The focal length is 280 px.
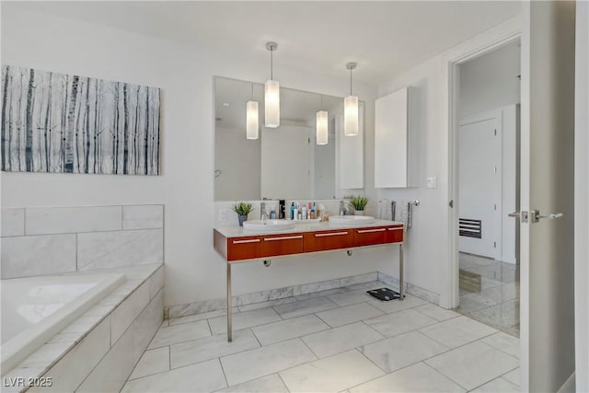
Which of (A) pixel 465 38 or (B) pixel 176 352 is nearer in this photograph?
(B) pixel 176 352

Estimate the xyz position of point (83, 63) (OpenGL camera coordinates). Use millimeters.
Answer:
(-1569, 985, -2084)

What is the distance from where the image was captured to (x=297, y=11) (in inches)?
76.5

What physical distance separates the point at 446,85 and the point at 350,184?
51.6 inches

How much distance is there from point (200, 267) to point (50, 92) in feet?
5.56

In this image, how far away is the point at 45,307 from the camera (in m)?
1.65

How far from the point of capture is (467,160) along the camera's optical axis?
453 centimetres

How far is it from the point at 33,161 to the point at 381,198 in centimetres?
315

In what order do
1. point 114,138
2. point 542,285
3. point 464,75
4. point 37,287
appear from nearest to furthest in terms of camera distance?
point 542,285 < point 37,287 < point 114,138 < point 464,75

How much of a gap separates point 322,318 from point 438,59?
2560mm

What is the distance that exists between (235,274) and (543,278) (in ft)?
7.10

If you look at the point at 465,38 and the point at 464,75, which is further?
the point at 464,75

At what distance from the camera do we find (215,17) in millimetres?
2023

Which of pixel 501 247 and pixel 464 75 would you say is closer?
pixel 464 75

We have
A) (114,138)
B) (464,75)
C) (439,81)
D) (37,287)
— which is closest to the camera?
(37,287)

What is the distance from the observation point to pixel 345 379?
159 cm

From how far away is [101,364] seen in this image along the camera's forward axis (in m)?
1.30

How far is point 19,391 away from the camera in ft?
2.73

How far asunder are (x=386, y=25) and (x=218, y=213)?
80.0 inches

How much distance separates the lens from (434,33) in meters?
2.24

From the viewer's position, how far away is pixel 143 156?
2232 mm

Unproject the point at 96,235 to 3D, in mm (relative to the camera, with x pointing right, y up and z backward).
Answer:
(-1491, -291, -2109)

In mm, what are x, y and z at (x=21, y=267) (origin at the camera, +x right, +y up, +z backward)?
(-1870, -486, -1923)
